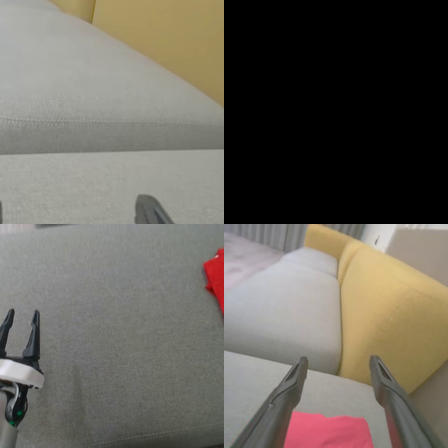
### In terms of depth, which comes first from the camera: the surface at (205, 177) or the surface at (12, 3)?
The surface at (205, 177)

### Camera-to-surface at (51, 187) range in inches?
Approx. 12.2 inches

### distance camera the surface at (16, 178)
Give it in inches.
Approx. 12.4 inches

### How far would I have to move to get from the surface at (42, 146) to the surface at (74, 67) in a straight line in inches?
Approx. 10.0 inches

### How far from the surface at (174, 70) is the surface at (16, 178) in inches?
Approx. 31.5 inches

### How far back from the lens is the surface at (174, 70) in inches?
Approx. 41.3 inches

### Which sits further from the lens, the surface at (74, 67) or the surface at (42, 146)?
The surface at (74, 67)

